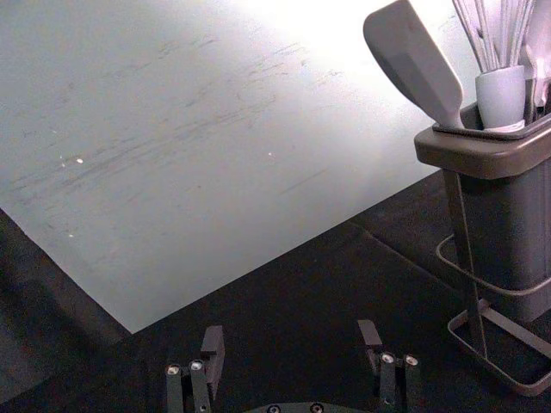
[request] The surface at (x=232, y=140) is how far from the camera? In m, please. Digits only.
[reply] 0.677
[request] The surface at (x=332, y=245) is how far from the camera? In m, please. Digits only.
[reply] 0.425
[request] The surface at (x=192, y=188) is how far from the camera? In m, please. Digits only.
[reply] 0.682
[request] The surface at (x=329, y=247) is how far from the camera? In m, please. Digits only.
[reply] 0.425
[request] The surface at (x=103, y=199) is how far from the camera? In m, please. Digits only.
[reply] 0.635
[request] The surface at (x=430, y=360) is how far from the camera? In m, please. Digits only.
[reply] 0.261
